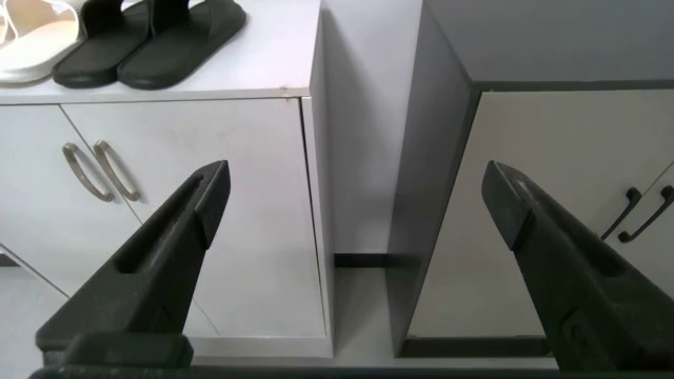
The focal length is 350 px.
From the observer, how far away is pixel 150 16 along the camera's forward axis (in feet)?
1.363

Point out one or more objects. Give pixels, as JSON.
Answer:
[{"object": "cabinet", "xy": [251, 200]}]

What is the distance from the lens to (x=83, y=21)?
0.413 m
